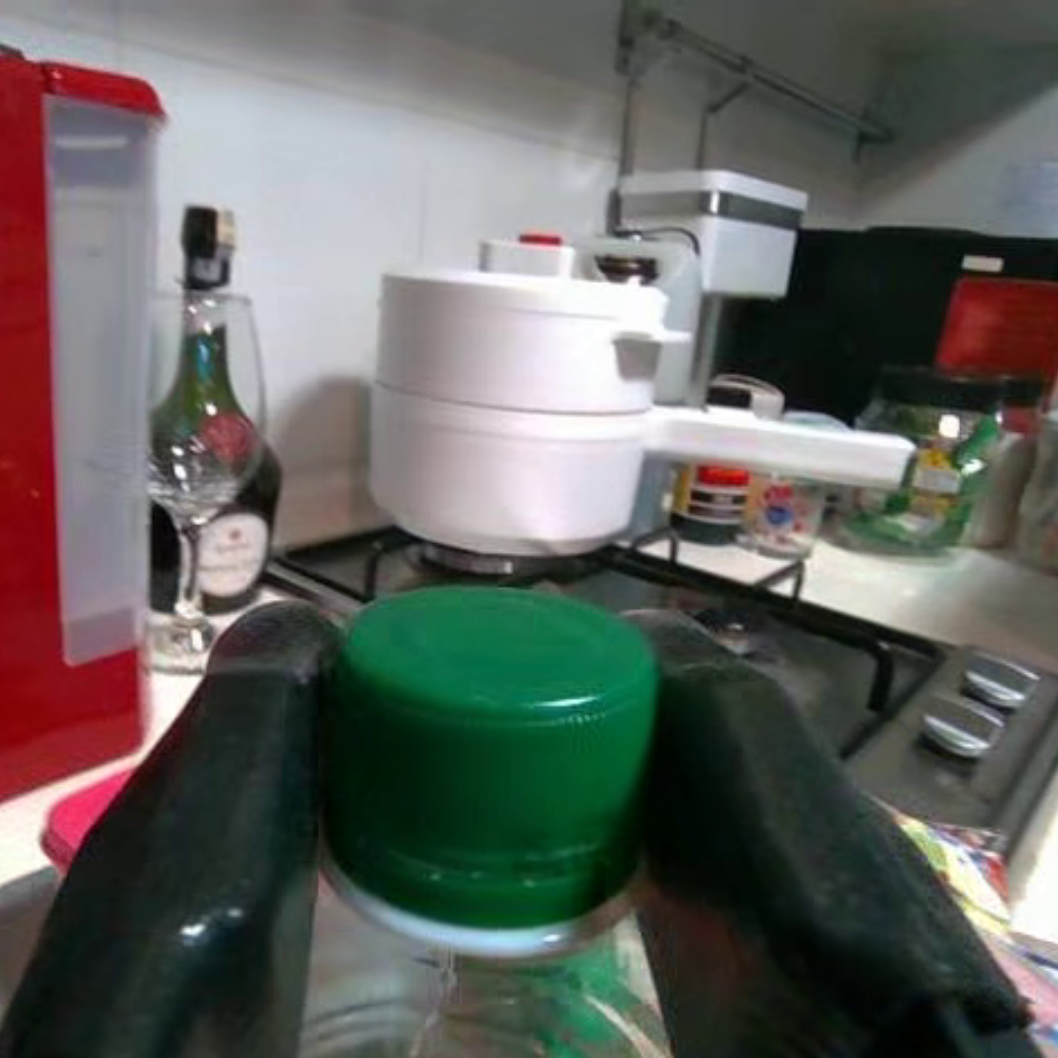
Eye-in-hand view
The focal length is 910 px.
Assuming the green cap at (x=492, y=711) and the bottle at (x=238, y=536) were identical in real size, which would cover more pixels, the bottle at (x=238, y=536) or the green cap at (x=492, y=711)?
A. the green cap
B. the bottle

A

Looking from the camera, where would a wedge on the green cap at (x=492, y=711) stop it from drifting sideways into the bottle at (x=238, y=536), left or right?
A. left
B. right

A

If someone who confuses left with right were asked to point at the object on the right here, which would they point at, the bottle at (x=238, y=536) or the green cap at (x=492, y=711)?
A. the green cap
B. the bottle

B

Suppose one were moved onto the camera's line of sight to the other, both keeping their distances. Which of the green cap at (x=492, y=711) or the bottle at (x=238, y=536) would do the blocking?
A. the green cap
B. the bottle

A

